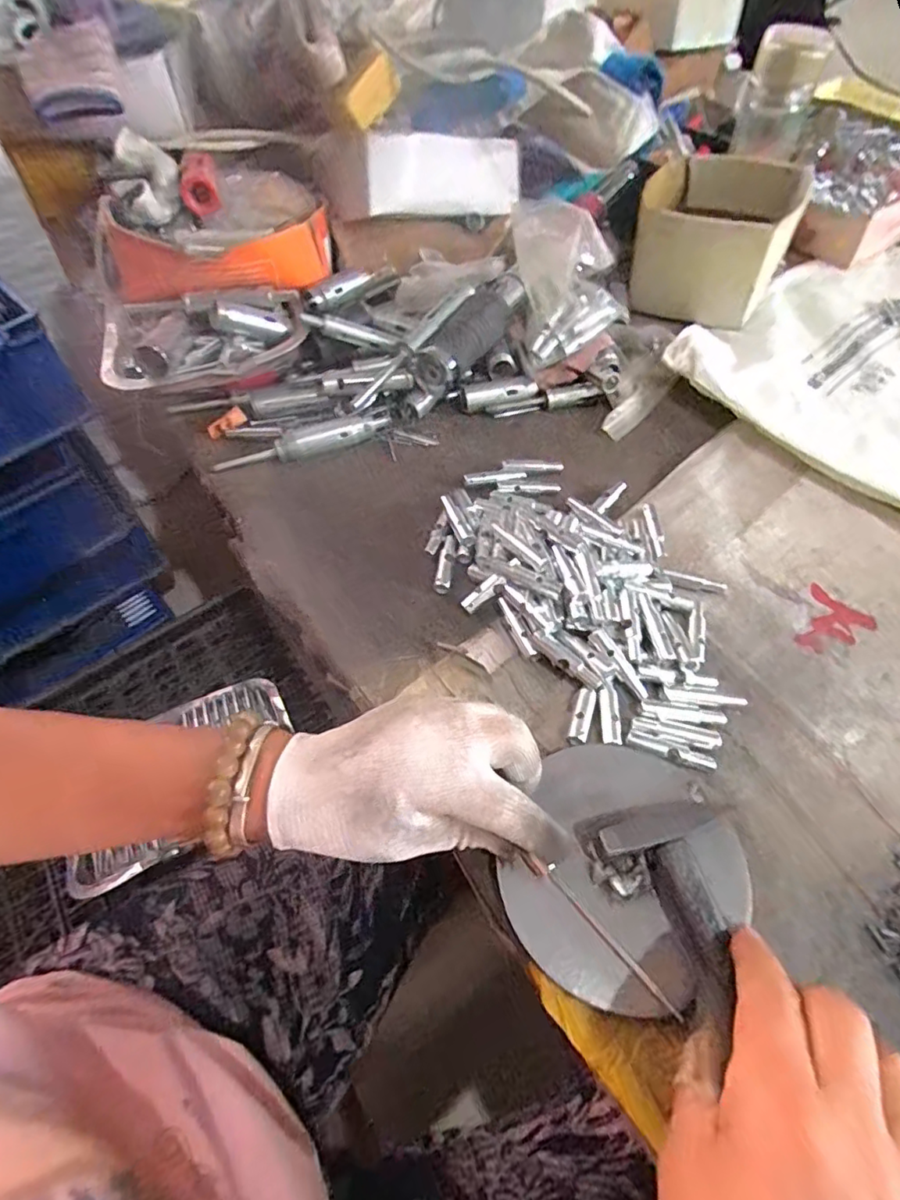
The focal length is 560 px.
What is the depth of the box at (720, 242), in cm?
60.5
